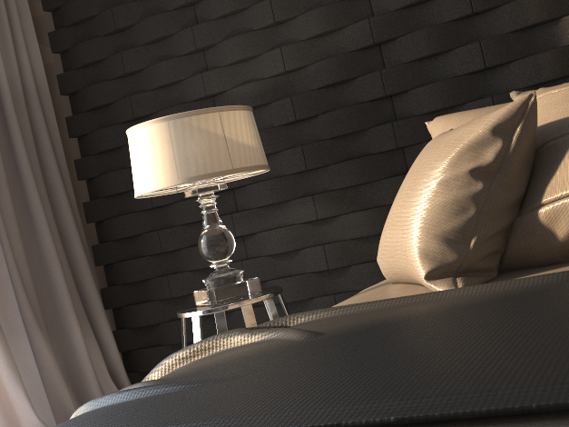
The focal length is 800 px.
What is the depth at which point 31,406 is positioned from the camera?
3201 mm

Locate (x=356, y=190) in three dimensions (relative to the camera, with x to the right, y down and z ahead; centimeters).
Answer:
(28, -9, 307)

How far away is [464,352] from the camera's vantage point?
1.03 meters

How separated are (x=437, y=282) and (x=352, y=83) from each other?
1.53 m

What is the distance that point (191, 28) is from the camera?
336 cm

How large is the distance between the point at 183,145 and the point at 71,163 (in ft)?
4.89

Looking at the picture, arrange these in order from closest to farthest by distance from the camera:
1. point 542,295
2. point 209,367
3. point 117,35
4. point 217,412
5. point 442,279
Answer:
point 217,412, point 542,295, point 209,367, point 442,279, point 117,35

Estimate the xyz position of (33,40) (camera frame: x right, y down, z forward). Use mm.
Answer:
(-1157, -808, 3847)

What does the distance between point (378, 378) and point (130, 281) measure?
9.14 ft

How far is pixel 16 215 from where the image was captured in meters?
3.61

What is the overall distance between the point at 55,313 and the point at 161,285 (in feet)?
1.43

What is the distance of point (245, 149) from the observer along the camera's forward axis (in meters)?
2.67

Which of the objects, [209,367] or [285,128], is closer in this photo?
[209,367]

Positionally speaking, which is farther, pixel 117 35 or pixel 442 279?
pixel 117 35

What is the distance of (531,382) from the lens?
0.84 metres

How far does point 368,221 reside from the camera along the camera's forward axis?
119 inches

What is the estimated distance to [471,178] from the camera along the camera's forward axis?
1675mm

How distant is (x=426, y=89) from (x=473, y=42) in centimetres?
24

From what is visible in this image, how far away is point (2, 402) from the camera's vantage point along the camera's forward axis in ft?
10.7

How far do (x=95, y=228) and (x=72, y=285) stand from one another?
0.30 metres

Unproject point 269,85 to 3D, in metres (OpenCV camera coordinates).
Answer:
(-0.06, -0.51, 3.21)

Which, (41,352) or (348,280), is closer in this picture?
(348,280)

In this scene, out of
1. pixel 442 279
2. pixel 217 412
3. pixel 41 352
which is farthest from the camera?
pixel 41 352
